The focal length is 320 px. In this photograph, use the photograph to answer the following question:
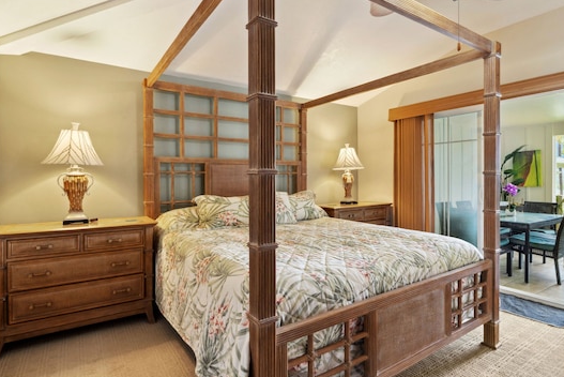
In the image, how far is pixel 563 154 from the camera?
18.5 ft

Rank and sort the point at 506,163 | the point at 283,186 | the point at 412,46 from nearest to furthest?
the point at 412,46 < the point at 283,186 < the point at 506,163

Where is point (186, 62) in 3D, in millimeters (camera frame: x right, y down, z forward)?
(-956, -1267, 3155)

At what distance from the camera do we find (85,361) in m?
2.13

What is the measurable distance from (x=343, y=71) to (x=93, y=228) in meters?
3.05

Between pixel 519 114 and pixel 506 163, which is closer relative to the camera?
pixel 519 114

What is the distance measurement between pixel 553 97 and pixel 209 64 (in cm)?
418

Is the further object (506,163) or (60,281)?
(506,163)

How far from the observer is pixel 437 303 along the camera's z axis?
6.24ft

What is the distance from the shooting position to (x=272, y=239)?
123cm

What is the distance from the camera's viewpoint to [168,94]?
10.6ft

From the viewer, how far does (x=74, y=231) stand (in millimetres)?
2358

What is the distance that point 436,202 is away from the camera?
13.1 feet

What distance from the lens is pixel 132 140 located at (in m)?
3.07

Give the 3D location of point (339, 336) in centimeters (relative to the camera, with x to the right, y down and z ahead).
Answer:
(27, 69, 152)

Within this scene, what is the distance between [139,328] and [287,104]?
9.28ft

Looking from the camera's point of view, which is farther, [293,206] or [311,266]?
[293,206]

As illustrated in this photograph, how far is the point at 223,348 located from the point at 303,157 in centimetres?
294

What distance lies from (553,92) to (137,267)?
395 centimetres

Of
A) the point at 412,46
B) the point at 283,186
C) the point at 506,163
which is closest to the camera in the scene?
the point at 412,46

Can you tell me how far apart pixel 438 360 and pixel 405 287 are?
766 millimetres

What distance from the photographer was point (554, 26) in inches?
110

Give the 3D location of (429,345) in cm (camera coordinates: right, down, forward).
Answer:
(85, 90, 186)
